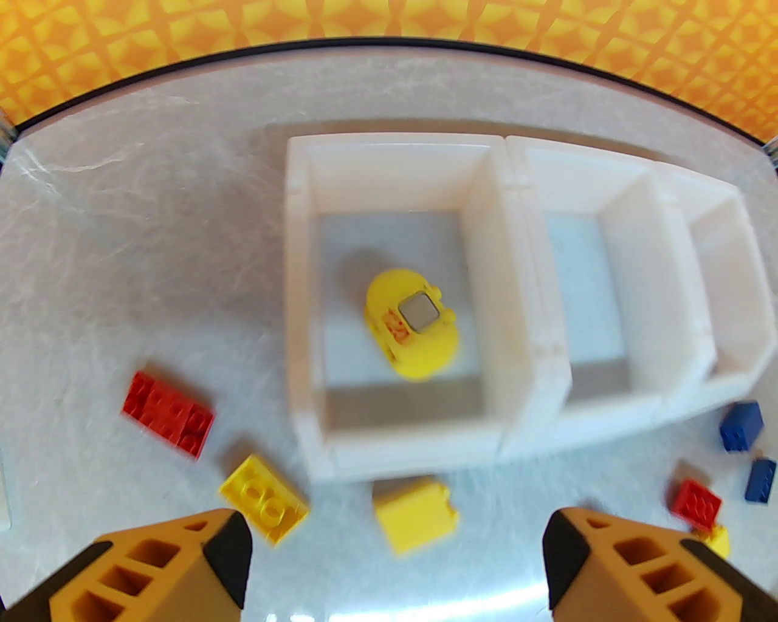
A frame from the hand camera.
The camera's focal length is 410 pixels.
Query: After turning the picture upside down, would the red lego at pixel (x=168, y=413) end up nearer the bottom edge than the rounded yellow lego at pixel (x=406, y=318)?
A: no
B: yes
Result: A
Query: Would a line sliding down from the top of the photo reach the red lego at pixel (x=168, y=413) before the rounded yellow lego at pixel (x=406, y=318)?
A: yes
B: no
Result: B
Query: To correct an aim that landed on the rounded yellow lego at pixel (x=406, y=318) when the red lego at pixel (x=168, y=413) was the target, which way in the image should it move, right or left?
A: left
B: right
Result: A
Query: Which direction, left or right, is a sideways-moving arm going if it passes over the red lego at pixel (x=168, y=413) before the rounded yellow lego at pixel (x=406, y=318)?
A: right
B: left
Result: A
